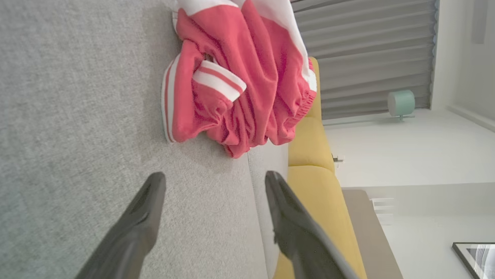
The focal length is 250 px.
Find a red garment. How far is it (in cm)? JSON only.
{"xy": [225, 105], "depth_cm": 15.5}
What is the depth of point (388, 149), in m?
2.39
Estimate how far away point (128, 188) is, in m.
0.15
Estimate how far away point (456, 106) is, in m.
3.03
